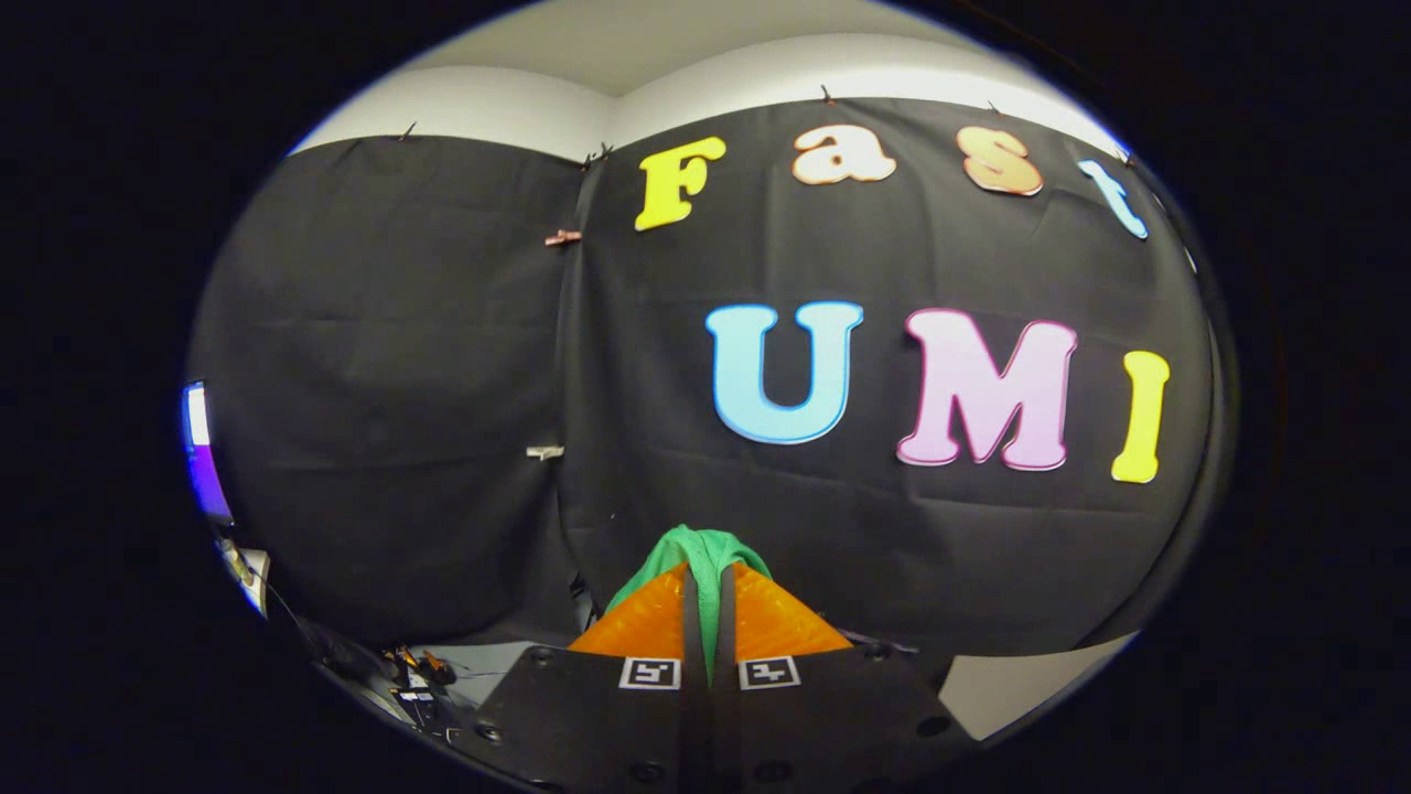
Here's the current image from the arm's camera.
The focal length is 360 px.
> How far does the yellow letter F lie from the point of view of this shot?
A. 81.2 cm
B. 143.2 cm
A
